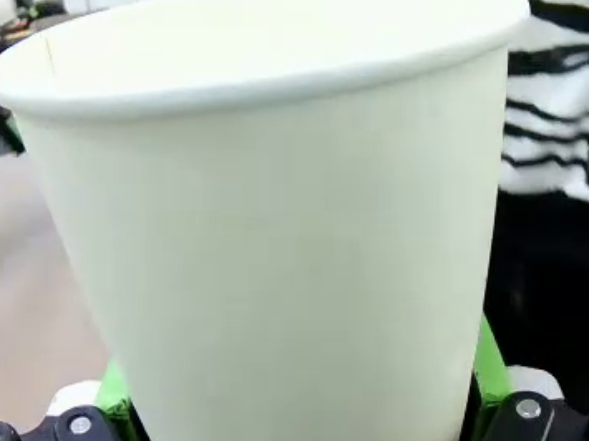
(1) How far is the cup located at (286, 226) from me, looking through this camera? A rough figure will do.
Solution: From the viewpoint of this photo, the cup located at (286, 226) is 0.06 m away.
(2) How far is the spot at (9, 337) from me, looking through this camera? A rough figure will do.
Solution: In camera coordinates, the spot at (9, 337) has a depth of 0.46 m.
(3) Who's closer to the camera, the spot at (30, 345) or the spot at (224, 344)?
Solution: Out of the spot at (30, 345) and the spot at (224, 344), closest to the camera is the spot at (224, 344).
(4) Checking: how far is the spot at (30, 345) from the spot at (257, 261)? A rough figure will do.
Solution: Between the spot at (30, 345) and the spot at (257, 261), the distance is 0.45 m.
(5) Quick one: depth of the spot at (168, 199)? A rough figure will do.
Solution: The camera sees the spot at (168, 199) at a depth of 0.06 m.
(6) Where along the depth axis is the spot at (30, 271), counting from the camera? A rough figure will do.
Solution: The distance from the camera to the spot at (30, 271) is 0.56 m.
